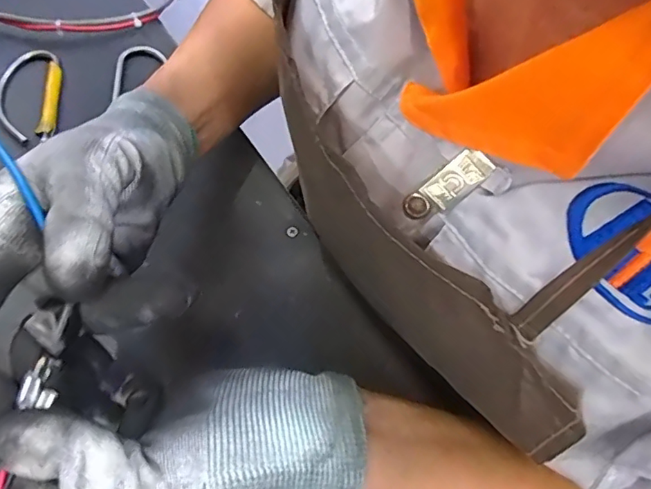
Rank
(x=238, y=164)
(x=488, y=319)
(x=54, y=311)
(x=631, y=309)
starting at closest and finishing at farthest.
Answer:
(x=631, y=309) < (x=488, y=319) < (x=54, y=311) < (x=238, y=164)

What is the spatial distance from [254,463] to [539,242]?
0.122 metres

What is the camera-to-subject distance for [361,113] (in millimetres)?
223

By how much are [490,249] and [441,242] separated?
0.074 ft

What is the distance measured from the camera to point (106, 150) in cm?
21.9

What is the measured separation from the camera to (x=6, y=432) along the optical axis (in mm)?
175

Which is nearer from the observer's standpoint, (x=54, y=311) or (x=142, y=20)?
(x=54, y=311)

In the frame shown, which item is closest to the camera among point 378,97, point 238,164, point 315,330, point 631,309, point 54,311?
point 631,309

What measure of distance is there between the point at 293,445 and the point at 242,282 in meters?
0.167

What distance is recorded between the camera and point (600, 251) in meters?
0.149

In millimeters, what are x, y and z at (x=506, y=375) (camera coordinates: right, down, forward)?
(62, 45, 182)

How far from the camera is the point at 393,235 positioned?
0.184 meters

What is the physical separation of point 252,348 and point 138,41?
10.86 inches

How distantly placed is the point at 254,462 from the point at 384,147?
5.35 inches

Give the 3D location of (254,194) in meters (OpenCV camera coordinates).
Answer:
(-0.052, -0.036, 0.369)

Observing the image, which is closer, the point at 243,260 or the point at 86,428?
the point at 86,428

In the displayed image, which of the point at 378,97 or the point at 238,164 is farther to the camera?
the point at 238,164

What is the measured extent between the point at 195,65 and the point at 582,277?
0.245 meters

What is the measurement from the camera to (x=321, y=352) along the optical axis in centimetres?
31.9

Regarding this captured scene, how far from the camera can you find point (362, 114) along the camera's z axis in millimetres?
223

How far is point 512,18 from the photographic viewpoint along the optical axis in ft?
0.583

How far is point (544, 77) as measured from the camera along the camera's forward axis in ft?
0.445

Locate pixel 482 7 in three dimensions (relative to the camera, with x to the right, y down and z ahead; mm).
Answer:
(55, -84, 188)
